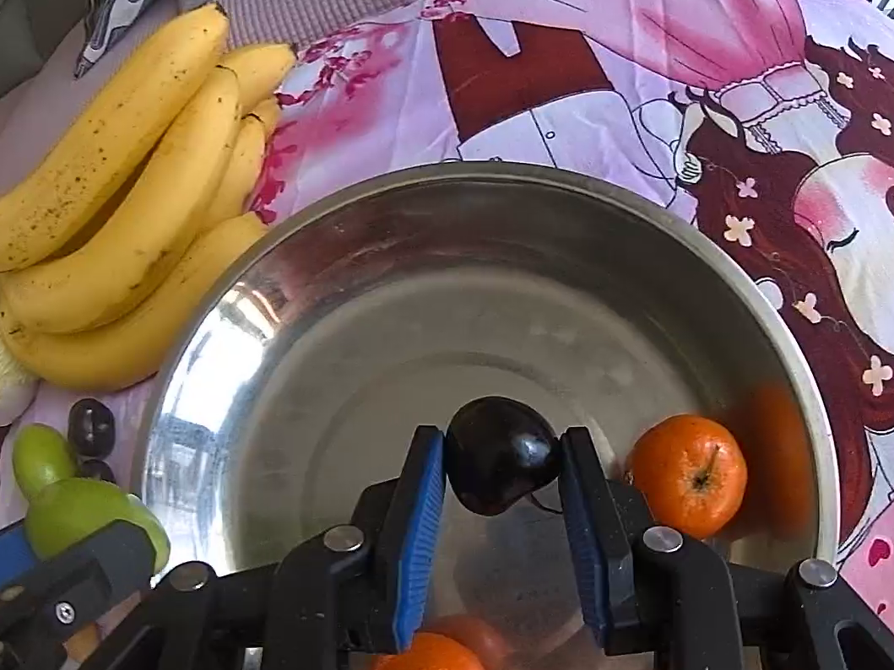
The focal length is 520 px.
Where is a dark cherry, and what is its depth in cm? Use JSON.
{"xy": [502, 455], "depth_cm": 11.3}
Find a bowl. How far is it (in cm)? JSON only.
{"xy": [401, 251], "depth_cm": 19.9}
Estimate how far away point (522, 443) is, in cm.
11.4
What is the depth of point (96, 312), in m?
0.182
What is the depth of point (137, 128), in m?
0.169
